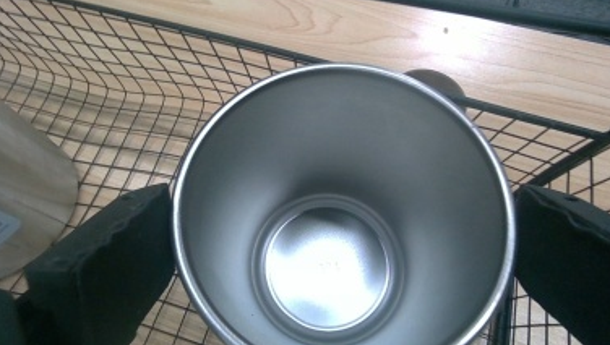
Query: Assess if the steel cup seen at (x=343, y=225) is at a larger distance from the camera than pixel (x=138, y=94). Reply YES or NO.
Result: NO
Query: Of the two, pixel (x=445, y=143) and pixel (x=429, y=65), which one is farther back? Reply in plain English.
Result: Pixel (x=429, y=65) is further away.
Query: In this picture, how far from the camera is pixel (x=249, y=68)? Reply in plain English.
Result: It's 24.1 centimeters away.
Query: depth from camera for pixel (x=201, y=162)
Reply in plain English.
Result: Its depth is about 8.9 centimeters.
